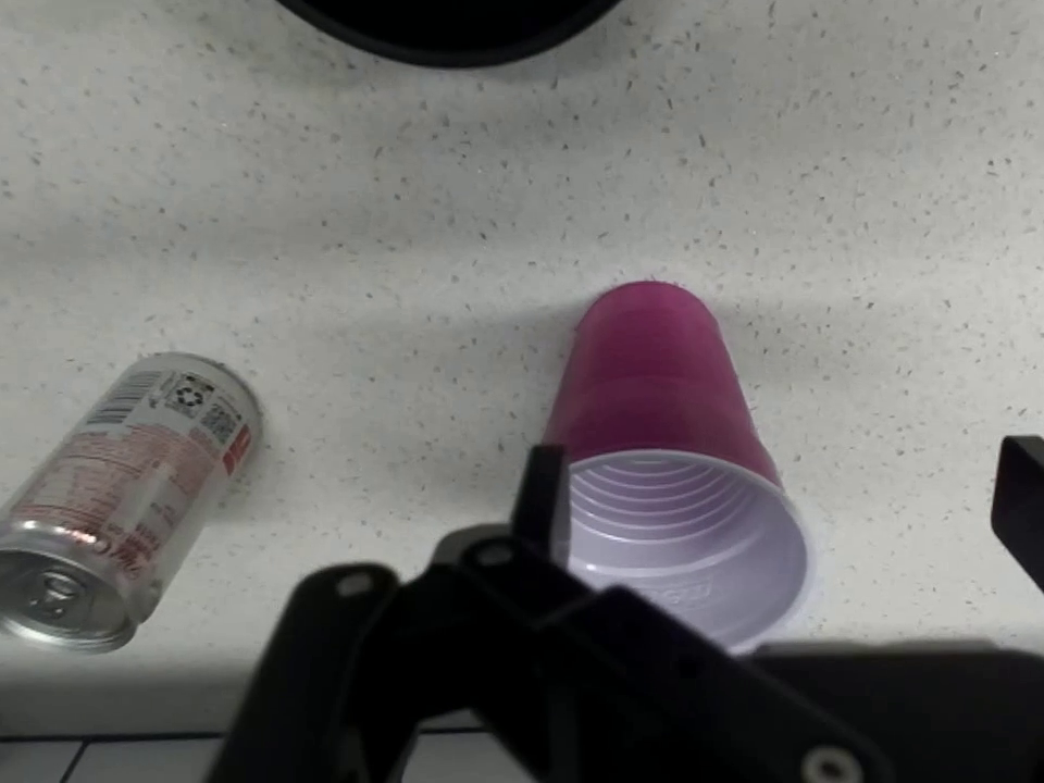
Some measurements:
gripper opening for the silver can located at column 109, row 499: 5.6 centimetres.
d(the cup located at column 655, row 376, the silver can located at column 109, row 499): 18.5 centimetres.
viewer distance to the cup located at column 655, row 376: 23.7 centimetres.
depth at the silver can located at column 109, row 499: 26.1 centimetres.
